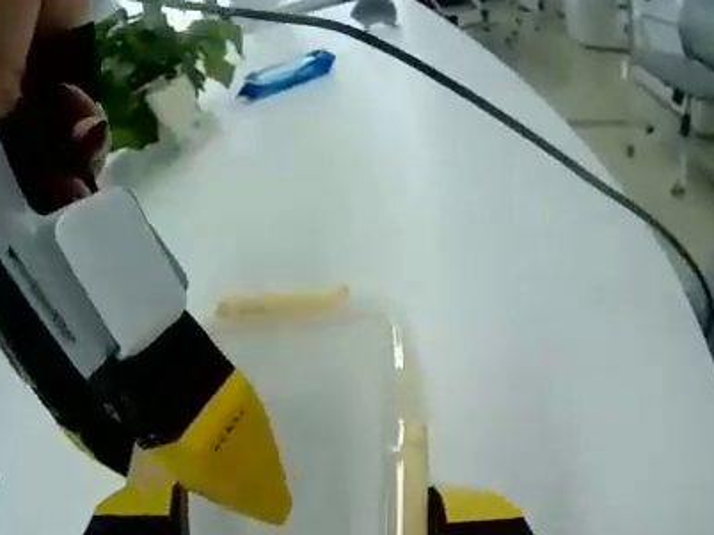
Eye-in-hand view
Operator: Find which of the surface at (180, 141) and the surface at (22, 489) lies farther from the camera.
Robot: the surface at (180, 141)
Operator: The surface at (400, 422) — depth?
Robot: 7.2in
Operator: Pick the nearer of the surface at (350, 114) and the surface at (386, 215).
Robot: the surface at (386, 215)
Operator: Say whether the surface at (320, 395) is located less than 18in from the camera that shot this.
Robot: yes
